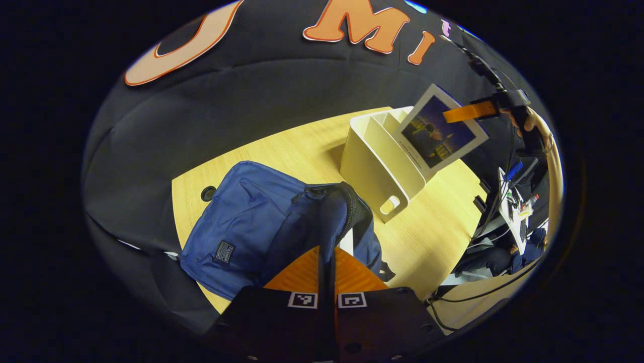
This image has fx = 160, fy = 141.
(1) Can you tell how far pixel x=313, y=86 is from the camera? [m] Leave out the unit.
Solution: 0.429
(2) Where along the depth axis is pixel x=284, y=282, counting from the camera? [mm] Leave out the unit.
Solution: 82
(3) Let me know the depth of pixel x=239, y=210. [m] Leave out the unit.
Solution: 0.292
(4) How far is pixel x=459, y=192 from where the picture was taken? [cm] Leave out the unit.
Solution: 47.6
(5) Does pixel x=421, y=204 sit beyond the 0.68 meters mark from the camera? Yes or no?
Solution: no
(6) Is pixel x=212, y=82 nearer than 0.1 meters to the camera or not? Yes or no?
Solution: no
